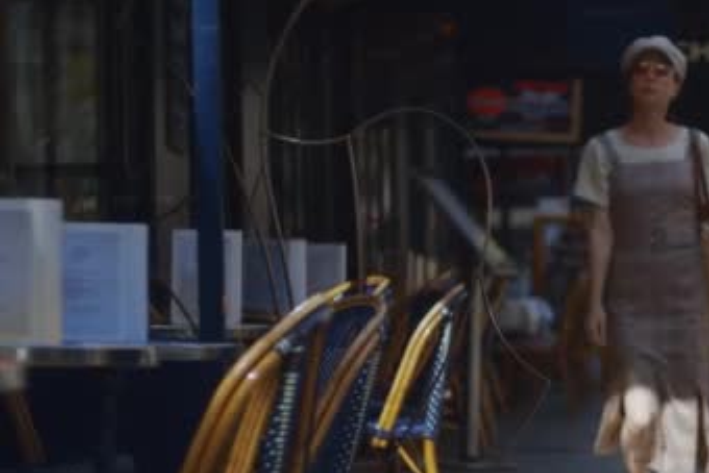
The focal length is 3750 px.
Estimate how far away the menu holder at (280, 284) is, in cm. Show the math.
Opposite edges: (271, 239), (271, 317)
Real size: about 29.7 cm
Size in the image = 317 - 239 = 78 px
Distance = focal length * real size / size in the image = 3750 * 29.7 / 78 = 1427.9 cm
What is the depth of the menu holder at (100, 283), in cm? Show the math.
Opposite edges: (105, 222), (105, 345)
Real size: about 30.3 cm
Size in the image = 345 - 222 = 123 px
Distance = focal length * real size / size in the image = 3750 * 30.3 / 123 = 923.8 cm
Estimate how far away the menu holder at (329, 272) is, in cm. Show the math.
Opposite edges: (310, 242), (310, 295)
Real size: about 21.1 cm
Size in the image = 295 - 242 = 53 px
Distance = focal length * real size / size in the image = 3750 * 21.1 / 53 = 1492.9 cm
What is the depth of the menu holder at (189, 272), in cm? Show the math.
Opposite edges: (226, 229), (226, 328)
Real size: about 31.8 cm
Size in the image = 328 - 229 = 99 px
Distance = focal length * real size / size in the image = 3750 * 31.8 / 99 = 1204.5 cm
